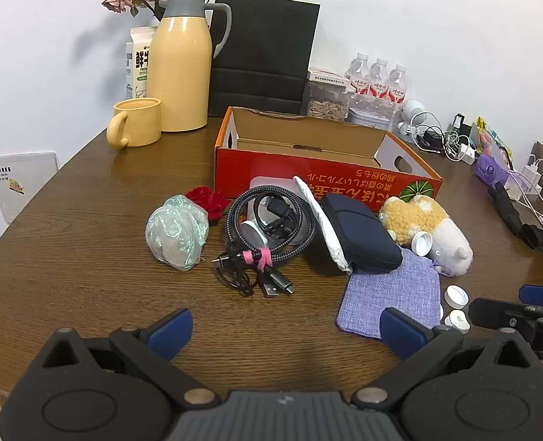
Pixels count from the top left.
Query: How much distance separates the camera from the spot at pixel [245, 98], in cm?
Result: 69.2 centimetres
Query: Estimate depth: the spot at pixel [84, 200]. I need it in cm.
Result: 34.9 centimetres
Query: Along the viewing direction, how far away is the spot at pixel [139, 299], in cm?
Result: 23.7 centimetres
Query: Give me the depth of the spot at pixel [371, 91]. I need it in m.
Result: 0.751 metres
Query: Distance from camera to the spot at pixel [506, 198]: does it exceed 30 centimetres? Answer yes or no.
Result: yes
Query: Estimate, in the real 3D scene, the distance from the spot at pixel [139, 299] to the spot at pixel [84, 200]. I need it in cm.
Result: 20.5 centimetres
